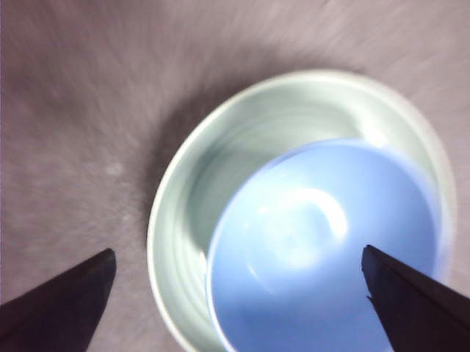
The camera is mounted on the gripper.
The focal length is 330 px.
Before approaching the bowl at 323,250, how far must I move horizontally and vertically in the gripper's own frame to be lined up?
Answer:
right by 0.057 meters, down by 0.059 meters
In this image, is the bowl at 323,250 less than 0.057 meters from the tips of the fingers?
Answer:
no
